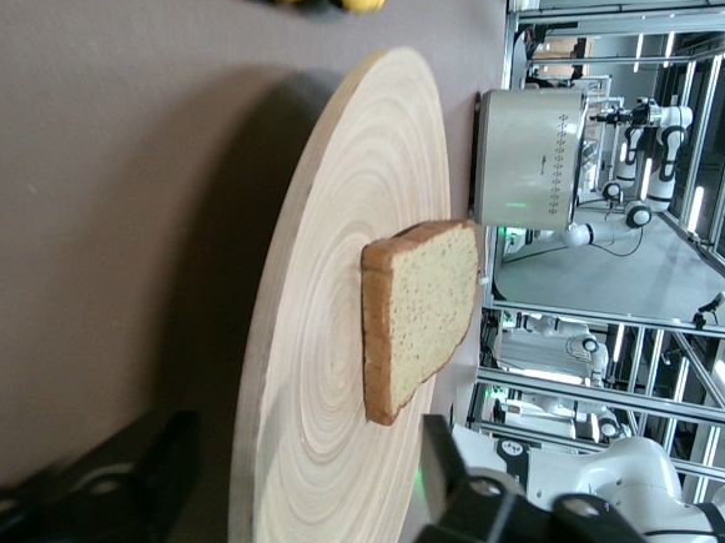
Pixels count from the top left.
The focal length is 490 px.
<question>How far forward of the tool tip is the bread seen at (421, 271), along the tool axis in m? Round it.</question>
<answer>0.11 m forward.</answer>
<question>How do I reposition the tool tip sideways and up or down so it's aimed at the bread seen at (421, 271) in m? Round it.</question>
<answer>Translate 0.06 m to the right and 0.04 m up.</answer>
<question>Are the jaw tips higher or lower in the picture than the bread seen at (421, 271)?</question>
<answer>The jaw tips are lower in the picture.</answer>
